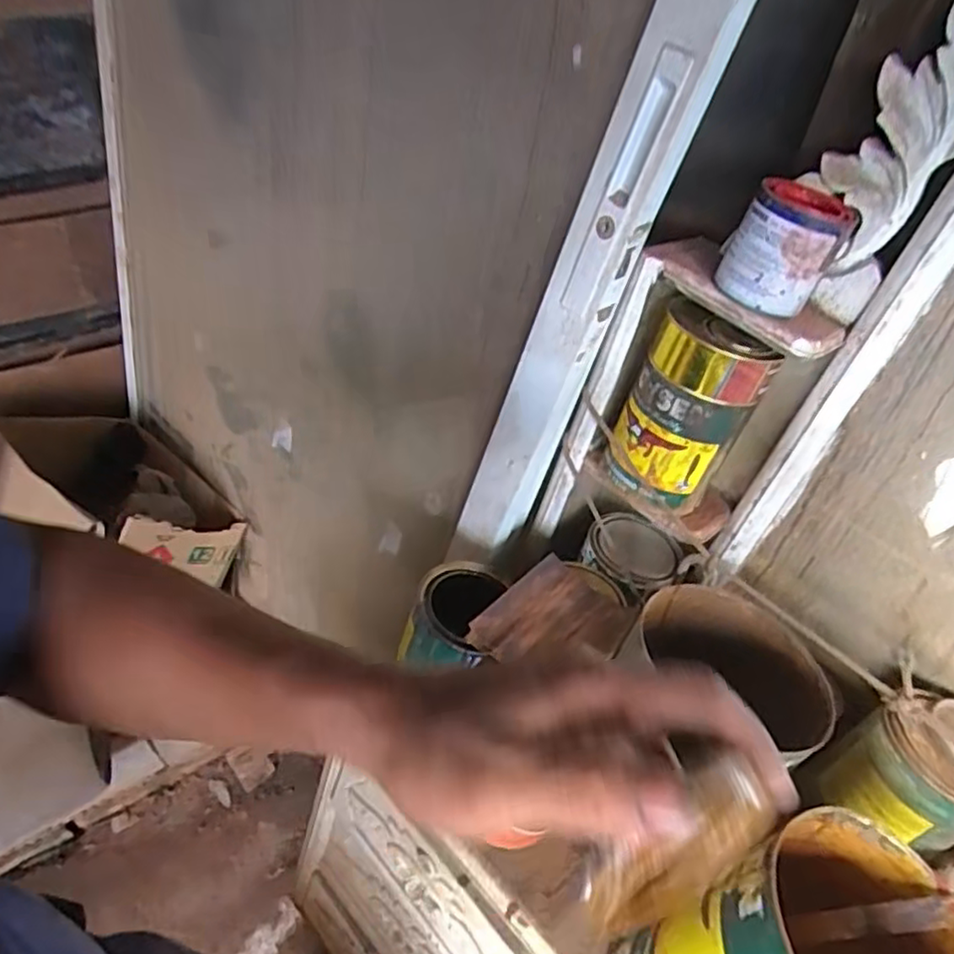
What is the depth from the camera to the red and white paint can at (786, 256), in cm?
49.5
